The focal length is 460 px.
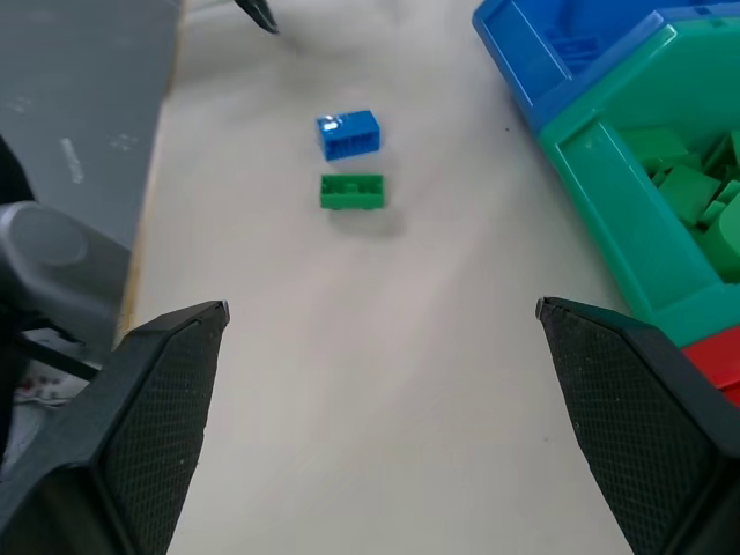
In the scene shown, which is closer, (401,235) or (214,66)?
(401,235)

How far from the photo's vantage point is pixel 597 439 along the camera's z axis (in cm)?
7.9

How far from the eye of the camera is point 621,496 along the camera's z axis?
0.235 feet

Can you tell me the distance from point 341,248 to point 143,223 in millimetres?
104

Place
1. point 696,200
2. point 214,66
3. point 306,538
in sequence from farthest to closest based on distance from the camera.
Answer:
point 214,66 > point 696,200 > point 306,538

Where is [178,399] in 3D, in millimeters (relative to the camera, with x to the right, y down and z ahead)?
(-30, 20, 74)

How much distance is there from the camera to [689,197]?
0.191 m

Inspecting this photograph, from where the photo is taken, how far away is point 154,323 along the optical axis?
80 millimetres

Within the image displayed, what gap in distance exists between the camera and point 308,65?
314mm

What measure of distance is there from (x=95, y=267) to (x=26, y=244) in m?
0.057

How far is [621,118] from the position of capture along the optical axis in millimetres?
206

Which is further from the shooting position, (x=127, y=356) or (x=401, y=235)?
(x=401, y=235)

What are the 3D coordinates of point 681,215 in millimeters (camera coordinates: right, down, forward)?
(132, -25, 188)

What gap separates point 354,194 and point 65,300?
27.6 centimetres

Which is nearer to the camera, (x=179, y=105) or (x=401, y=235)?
(x=401, y=235)

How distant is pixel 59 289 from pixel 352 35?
29.7cm

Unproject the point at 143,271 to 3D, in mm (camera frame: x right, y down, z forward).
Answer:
(-104, -2, 216)

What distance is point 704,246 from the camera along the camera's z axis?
175 mm

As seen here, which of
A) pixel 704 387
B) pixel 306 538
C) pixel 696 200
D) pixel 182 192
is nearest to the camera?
pixel 704 387

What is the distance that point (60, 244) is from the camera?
0.357 metres

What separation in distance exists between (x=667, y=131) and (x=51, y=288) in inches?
16.31

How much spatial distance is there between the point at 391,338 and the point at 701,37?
6.83 inches

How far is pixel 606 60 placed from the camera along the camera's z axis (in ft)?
0.661
